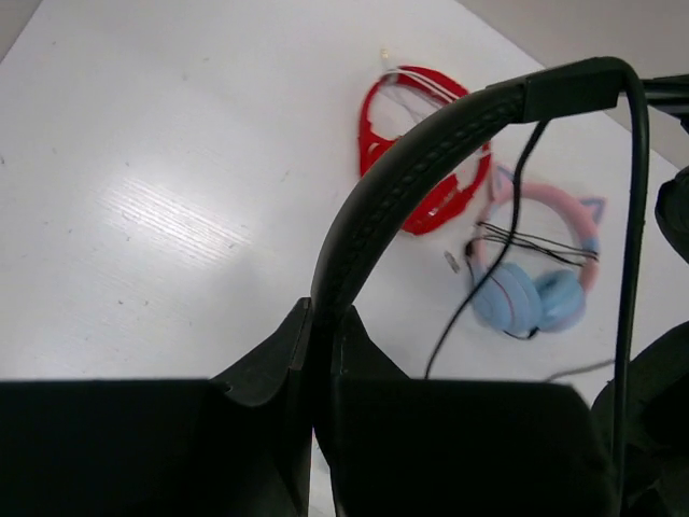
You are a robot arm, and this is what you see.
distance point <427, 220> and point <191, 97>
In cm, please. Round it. 30
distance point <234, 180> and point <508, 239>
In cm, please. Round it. 36
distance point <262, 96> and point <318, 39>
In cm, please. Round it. 10
